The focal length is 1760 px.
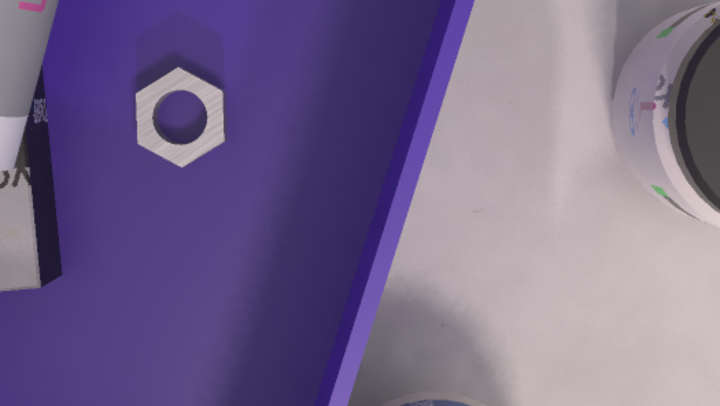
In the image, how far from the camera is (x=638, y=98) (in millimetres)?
483

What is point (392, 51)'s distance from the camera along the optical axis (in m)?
0.531

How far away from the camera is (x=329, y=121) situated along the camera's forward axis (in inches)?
20.97

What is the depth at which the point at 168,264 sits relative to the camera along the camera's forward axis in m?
0.535

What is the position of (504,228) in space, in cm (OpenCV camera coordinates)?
(4.4, 0.8, 53.8)

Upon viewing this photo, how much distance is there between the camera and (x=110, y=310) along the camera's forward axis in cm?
53.6

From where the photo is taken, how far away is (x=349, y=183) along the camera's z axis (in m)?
0.534

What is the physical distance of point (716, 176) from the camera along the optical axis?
1.437 ft

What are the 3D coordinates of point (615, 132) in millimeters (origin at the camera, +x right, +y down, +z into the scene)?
(76, -21, 528)

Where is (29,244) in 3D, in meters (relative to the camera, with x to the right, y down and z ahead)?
(-0.094, 0.012, 0.497)

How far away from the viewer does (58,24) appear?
0.531 metres

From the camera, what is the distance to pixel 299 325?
0.536 metres
